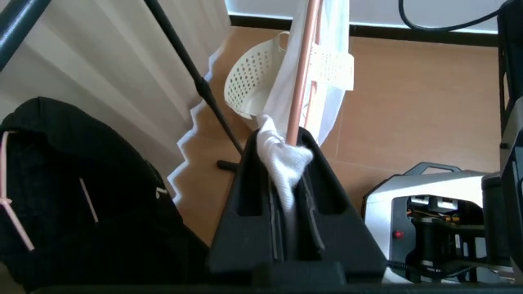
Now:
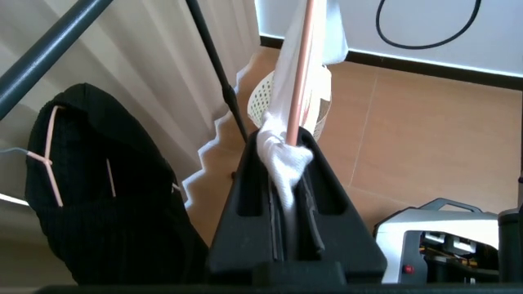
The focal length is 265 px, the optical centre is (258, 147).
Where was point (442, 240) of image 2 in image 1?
[427, 202]
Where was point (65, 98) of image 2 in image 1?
[16, 120]
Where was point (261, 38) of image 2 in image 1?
[230, 18]
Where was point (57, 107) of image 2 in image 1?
[8, 133]
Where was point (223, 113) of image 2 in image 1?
[198, 101]
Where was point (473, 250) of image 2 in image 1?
[455, 207]
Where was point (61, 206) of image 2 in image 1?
[32, 249]
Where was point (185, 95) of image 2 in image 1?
[157, 89]
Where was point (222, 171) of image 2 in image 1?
[206, 161]
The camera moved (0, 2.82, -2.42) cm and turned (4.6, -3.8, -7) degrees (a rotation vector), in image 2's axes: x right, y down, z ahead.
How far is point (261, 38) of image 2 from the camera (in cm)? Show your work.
Same point in image 1: (230, 18)
Lens distortion: small
Without the rotation = (230, 18) rotated by (-4.6, 3.8, 7) degrees = (262, 42)
Disparity in y = 42 - 38 = 4 px, too small to triangulate
Estimated depth ≈ 169.8 cm
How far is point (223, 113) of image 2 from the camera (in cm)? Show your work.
Same point in image 1: (198, 101)
Lens distortion: small
Without the rotation = (198, 101) rotated by (-4.6, 3.8, 7) degrees = (221, 117)
Disparity in y = 117 - 113 = 4 px, too small to triangulate
Estimated depth ≈ 150.3 cm
